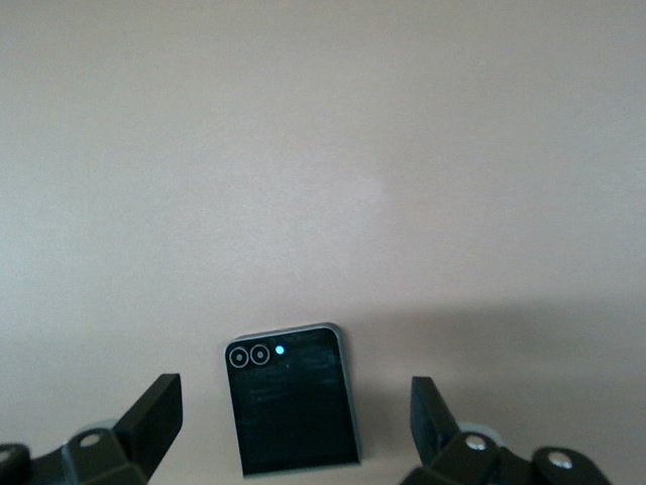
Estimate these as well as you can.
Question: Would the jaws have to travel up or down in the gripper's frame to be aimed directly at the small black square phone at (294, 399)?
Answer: down

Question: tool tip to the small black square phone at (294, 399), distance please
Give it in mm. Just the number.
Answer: 78

